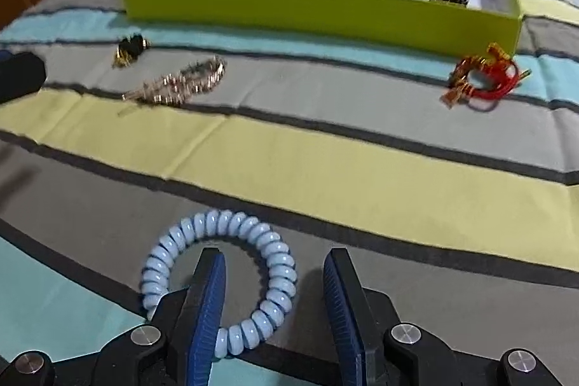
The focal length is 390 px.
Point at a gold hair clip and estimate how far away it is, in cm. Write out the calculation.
Location: (182, 82)
Edges: (141, 103), (225, 69)
Span in the image = sqrt((225 - 141)**2 + (103 - 69)**2) = 91 px
True span ~ 5.1 cm
Distance = focal length * true span / span in the image = 390 * 5.1 / 91 = 21.9 cm
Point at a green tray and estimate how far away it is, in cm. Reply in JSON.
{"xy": [319, 13], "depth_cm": 22.1}
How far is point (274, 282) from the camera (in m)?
0.12
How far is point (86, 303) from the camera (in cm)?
12.6
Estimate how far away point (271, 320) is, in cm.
11.3
